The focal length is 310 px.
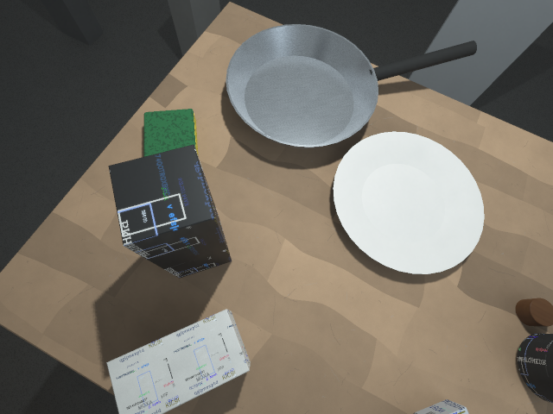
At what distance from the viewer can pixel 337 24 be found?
1904mm

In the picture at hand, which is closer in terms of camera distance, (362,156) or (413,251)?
(413,251)

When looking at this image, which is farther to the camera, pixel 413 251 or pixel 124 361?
pixel 413 251

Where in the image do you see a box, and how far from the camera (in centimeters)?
(168, 211), 24.9 centimeters

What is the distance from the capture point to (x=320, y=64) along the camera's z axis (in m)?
0.555

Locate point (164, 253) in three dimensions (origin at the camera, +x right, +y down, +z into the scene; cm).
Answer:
(-10.4, 4.3, 29.0)

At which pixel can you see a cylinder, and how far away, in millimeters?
(535, 312), 406 millimeters

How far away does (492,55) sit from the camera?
1.309m

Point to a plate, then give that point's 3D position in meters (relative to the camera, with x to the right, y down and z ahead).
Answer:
[409,203], at (0.201, -0.006, 0.472)

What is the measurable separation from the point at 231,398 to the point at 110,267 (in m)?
0.227

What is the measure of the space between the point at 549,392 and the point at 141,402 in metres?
0.454

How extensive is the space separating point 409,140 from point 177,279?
406 mm

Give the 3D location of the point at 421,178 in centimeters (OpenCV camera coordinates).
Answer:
(22.7, -4.5, 48.8)

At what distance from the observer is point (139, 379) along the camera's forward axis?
0.308m

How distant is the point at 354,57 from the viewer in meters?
0.525

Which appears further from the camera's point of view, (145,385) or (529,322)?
(529,322)

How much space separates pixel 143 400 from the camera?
302 millimetres

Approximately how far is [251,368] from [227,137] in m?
0.333

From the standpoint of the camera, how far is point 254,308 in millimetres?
409

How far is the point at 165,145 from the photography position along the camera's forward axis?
0.452 m
